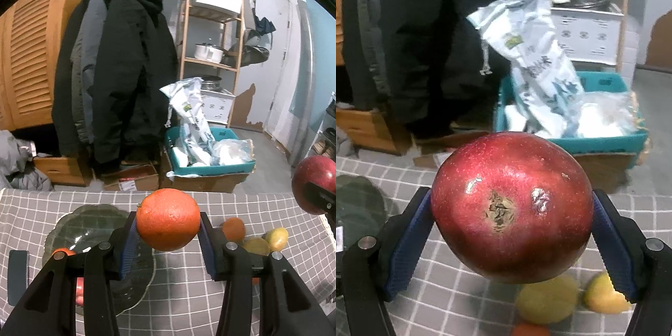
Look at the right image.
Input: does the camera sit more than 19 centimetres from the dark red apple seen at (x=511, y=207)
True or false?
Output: false
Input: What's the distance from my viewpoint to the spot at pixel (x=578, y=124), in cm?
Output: 57.0 centimetres
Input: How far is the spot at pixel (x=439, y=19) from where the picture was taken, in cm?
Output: 52.4 centimetres
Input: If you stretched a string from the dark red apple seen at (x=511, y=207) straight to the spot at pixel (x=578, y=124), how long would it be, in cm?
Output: 52.3 centimetres
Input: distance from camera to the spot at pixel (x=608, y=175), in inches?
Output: 24.5 inches
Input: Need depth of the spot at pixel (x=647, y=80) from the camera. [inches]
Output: 52.7 inches
